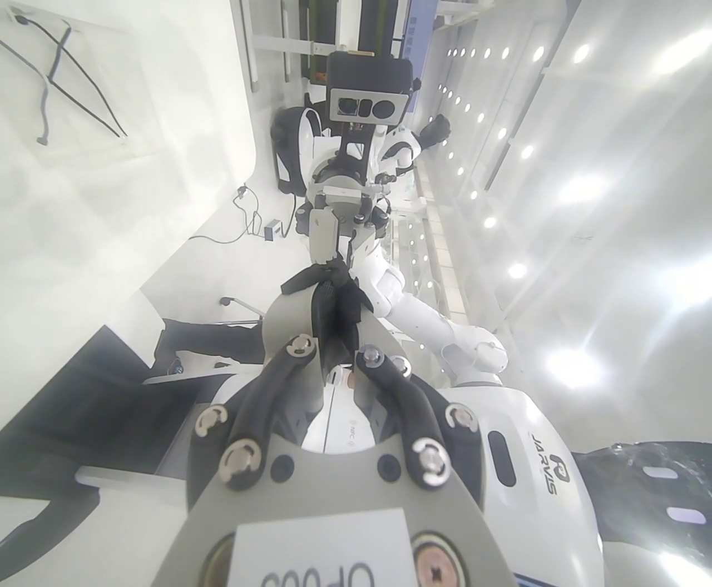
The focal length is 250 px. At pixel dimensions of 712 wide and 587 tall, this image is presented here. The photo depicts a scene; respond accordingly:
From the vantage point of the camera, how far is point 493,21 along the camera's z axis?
5.008 metres

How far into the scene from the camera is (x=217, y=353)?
1078 mm

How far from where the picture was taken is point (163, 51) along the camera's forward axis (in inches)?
11.56

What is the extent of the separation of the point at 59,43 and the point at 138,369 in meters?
0.713

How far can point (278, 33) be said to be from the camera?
1.871 metres

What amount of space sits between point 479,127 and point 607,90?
2.460 m

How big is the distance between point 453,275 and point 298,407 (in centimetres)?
616.0

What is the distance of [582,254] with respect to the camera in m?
3.551

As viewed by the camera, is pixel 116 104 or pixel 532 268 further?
pixel 532 268

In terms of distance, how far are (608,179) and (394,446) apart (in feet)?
16.470

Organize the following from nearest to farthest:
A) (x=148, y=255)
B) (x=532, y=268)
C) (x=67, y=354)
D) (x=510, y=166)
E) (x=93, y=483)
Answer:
(x=67, y=354)
(x=148, y=255)
(x=93, y=483)
(x=532, y=268)
(x=510, y=166)

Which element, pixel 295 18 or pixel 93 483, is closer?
pixel 93 483

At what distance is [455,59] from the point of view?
17.699ft

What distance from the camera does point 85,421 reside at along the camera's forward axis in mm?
531

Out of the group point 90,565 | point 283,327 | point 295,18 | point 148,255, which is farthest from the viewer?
point 295,18

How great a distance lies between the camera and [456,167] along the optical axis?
614.2 centimetres

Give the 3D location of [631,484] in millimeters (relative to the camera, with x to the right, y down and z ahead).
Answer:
(467, 311, 400)

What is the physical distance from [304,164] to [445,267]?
4527 millimetres

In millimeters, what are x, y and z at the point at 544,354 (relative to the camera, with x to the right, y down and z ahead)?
(3143, 981, 3854)

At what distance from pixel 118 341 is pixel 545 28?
7076mm

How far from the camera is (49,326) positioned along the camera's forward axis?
0.225 meters

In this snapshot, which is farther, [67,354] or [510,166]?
[510,166]

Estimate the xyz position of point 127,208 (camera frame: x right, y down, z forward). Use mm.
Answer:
(-243, -94, 281)
